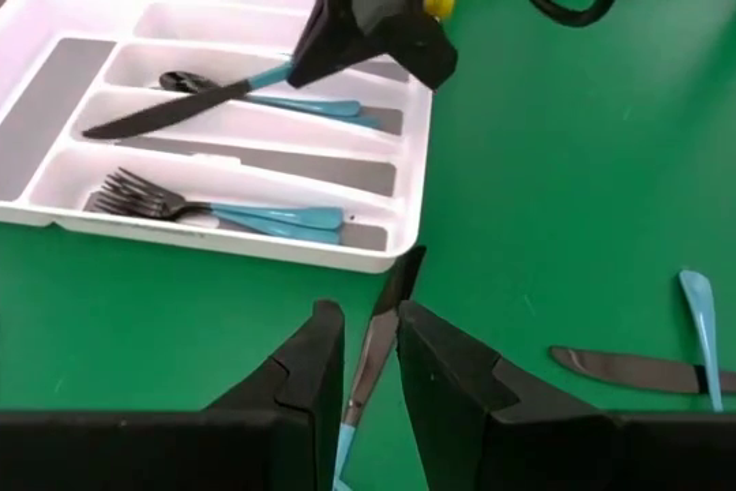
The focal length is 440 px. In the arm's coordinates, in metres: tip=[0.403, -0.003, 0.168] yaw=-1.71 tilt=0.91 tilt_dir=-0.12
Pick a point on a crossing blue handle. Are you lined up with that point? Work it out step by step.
Crossing blue handle: at (320, 217)
Spot straight below the gripper: (360, 441)
Offset right in the picture ≈ -0.023 m
Offset up in the picture ≈ 0.146 m
Picture right, in the arm's axes = (cos(yaw), sin(yaw)) = (cos(-1.71), sin(-1.71)) = (-0.139, -0.990)
Picture up, in the arm's axes = (-sin(yaw), cos(yaw)) = (0.990, -0.139)
Move = offset right × picture right + offset up × picture up = -0.023 × (-0.139, -0.990) + 0.146 × (0.990, -0.139) = (0.148, 0.002) m
New position = tip + move = (0.403, -0.003) + (0.148, 0.002) = (0.551, -0.001) m
Length of the move = √(0.148² + 0.002²) = 0.148 m
Lined up (within 0.02 m)? 0.148 ≥ 0.02, so no
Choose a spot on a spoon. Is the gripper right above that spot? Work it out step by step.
Spoon: at (187, 82)
Spot straight below the gripper: (360, 441)
Offset right in the picture ≈ -0.139 m
Offset up in the picture ≈ 0.283 m
Picture right, in the arm's axes = (cos(yaw), sin(yaw)) = (cos(-1.71), sin(-1.71)) = (-0.139, -0.990)
Picture up, in the arm's axes = (-sin(yaw), cos(yaw)) = (0.990, -0.139)
Move = offset right × picture right + offset up × picture up = -0.139 × (-0.139, -0.990) + 0.283 × (0.990, -0.139) = (0.299, 0.098) m
New position = tip + move = (0.403, -0.003) + (0.299, 0.098) = (0.702, 0.095) m
Length of the move = √(0.299² + 0.098²) = 0.315 m
Lined up (within 0.02 m)? 0.315 ≥ 0.02, so no
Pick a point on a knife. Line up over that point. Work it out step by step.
Knife: at (633, 370)
Spot straight below the gripper: (360, 441)
Offset right in the picture ≈ 0.165 m
Offset up in the picture ≈ 0.037 m
Picture right, in the arm's axes = (cos(yaw), sin(yaw)) = (cos(-1.71), sin(-1.71)) = (-0.139, -0.990)
Picture up, in the arm's axes = (-sin(yaw), cos(yaw)) = (0.990, -0.139)
Move = offset right × picture right + offset up × picture up = 0.165 × (-0.139, -0.990) + 0.037 × (0.990, -0.139) = (0.014, -0.168) m
New position = tip + move = (0.403, -0.003) + (0.014, -0.168) = (0.417, -0.171) m
Length of the move = √(0.014² + (-0.168)²) = 0.169 m
Lined up before moving (within 0.02 m)? 0.169 ≥ 0.02, so no
